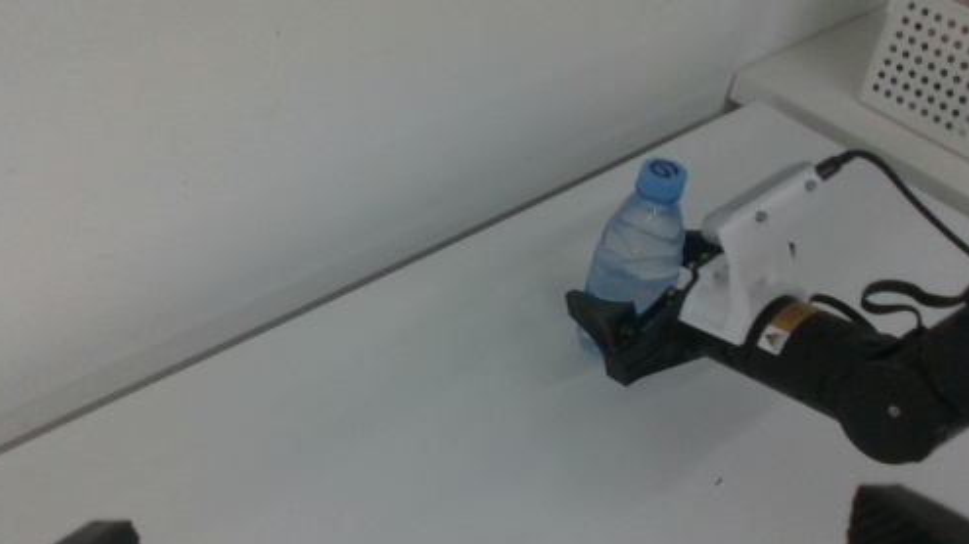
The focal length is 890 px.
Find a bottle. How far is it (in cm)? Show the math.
Location: (635, 271)
Edges: (623, 300), (673, 164)
Size in the image = √((673 - 623)² + (300 - 164)²) = 145 px
Actual size ≈ 10.5 cm
Depth = focal length × actual size / size in the image = 890 × 10.5 / 145 = 64.4 cm
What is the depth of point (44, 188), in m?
0.568
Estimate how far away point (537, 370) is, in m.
0.684
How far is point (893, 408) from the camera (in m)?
0.469
